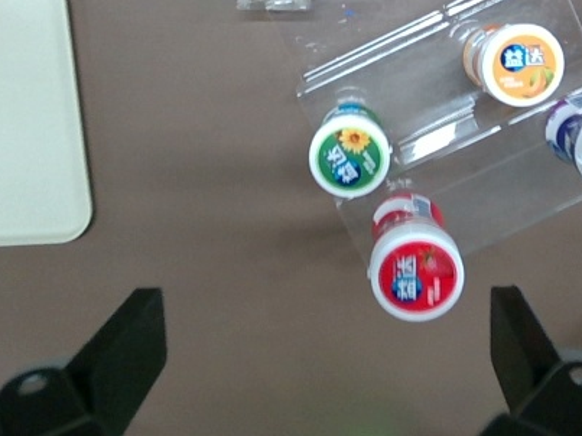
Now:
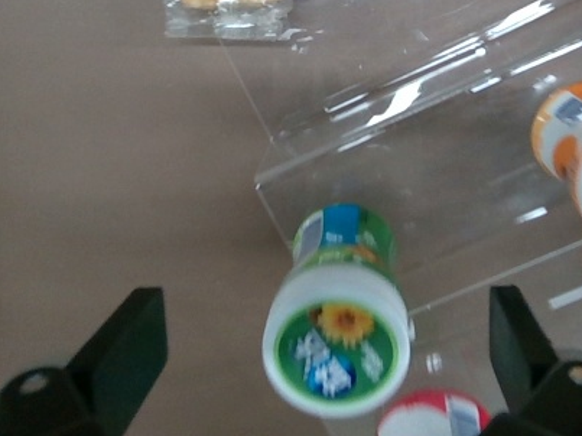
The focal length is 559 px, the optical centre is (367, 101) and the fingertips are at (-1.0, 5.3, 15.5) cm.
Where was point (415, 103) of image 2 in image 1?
[394, 50]
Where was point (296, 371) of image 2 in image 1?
[328, 168]
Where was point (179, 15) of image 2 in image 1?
out of view
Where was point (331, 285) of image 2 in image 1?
[346, 120]
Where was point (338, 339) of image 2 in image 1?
[350, 149]
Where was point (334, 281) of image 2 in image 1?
[348, 118]
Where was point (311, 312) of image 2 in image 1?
[336, 134]
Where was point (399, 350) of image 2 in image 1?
[383, 156]
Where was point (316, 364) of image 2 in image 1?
[339, 164]
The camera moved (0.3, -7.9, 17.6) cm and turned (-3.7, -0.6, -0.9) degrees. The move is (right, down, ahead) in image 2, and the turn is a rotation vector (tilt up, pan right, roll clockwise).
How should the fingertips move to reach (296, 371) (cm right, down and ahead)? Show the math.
Match in image 1: (328, 168)
Lens distortion: small
Without the rotation = (328, 168) rotated by (3.7, 0.6, 0.9) degrees = (333, 131)
Disparity in y = 131 - 371 = -240 px
Pixels from centre = 131 - 101 = 30 px
Depth = (focal length * move down - pixels from centre * move ahead) / disparity = (559 * (-7.9) - 30 * 17.6) / (-240) = (-4416.1 - 528) / (-240) = -4944.1 / (-240) = 20.6 cm
Right of the camera ~ -2.6 cm
Down from the camera ~ 10.1 cm
From the fingertips = (right, down, depth) - fingertips = (-2.6, 10.1, 20.6) - (-1.0, 5.3, 15.5) = (-1.6, 4.8, 5.1) cm
Between the fingers? no
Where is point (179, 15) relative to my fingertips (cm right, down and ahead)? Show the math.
Match in image 1: out of view, so can't triangulate
Depth ~ 30.5 cm
Right of the camera = (x - centre x) * depth / focal length = (179 - 367) * 30.5 / 559 = -10.3 cm
Down from the camera = (y - centre y) * depth / focal length = (15 - 101) * 30.5 / 559 = -4.7 cm
From the fingertips = (right, down, depth) - fingertips = (-10.3, -4.7, 30.5) - (-1.0, 5.3, 15.5) = (-9.3, -10.0, 15.0) cm
Between the fingers? no
